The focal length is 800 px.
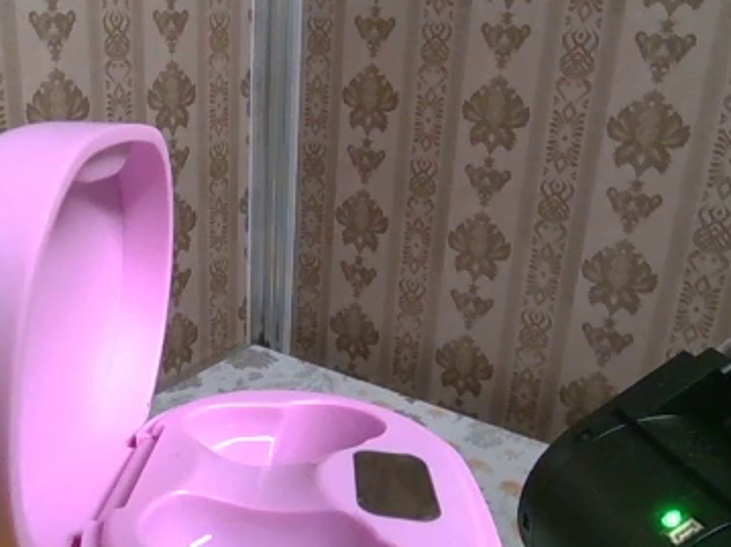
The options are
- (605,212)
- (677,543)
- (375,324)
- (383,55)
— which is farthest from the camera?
(375,324)

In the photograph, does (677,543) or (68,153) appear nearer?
(68,153)

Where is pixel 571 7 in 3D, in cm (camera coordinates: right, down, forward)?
(18.0, -23.6, 73.8)

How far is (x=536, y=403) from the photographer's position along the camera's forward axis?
2.794ft

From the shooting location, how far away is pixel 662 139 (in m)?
0.726

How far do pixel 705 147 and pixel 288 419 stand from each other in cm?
68.6

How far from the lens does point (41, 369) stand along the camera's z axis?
79 mm

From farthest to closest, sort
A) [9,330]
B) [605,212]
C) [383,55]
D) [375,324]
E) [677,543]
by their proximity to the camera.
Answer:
[375,324] → [383,55] → [605,212] → [677,543] → [9,330]

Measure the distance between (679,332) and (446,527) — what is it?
735mm

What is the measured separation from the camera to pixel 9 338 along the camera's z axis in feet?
0.167

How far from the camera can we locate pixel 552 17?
74.8cm

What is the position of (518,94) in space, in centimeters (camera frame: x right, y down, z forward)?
(14.2, -16.9, 78.0)

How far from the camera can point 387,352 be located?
93.5 centimetres

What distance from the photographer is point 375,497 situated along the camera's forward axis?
3.17 inches

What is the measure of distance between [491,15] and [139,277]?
0.731 metres

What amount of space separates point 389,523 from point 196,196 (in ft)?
2.662

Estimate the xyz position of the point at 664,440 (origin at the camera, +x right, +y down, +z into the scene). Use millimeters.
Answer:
(73, 41, 201)

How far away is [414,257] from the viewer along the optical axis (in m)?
0.883

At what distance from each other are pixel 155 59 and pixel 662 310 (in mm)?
534

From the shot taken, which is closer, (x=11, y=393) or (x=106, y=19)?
(x=11, y=393)

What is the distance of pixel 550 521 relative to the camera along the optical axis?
20.8 centimetres

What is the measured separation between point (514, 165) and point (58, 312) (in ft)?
2.444

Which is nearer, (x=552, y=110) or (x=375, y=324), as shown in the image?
(x=552, y=110)
